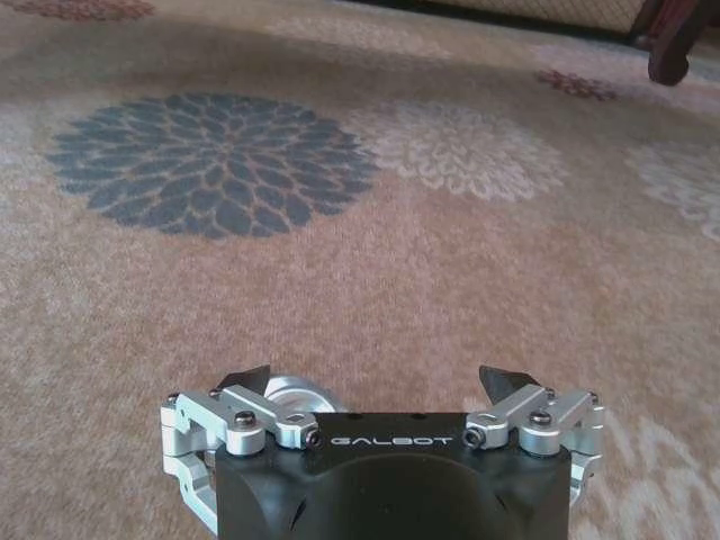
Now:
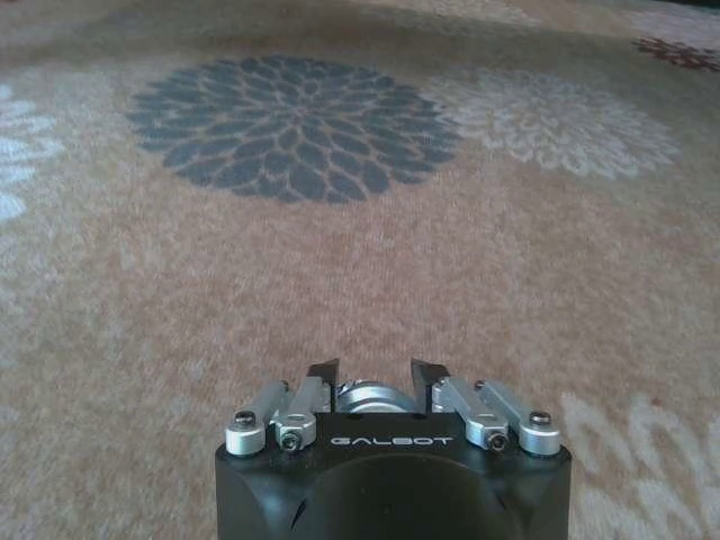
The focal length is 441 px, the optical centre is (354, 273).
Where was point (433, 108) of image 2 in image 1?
[353, 140]
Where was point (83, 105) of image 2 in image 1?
[0, 147]
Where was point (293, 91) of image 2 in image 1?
[218, 128]
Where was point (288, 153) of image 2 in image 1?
[214, 190]
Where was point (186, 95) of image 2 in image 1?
[110, 134]
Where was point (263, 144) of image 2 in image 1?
[190, 182]
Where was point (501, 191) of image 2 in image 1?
[414, 218]
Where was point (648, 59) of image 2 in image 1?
[546, 89]
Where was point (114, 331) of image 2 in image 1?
[41, 376]
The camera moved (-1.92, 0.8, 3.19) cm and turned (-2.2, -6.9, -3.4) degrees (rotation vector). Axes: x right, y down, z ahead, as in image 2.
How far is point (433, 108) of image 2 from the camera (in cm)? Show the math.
In image 1: (353, 140)
Lens distortion: small
Without the rotation = (353, 140) rotated by (2.2, 6.9, 3.4) degrees = (415, 122)
Disparity in x = 415 − 433 = -18 px
Pixels from centre = 415 − 354 = 61 px
Depth = (focal length × move right − pixels from centre × move ahead) ÷ disparity = (441 × (-1.92) − 61 × 3.19) ÷ (-18) = (-846.72 − 194.59) ÷ (-18) = -1041.31 ÷ (-18) = 57.9 cm
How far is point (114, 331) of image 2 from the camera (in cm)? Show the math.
In image 1: (41, 376)
Lens distortion: small
Without the rotation = (41, 376) rotated by (2.2, 6.9, 3.4) degrees = (112, 336)
Disparity in y = 336 − 331 = 5 px, too small to triangulate
Depth ≈ 27.4 cm
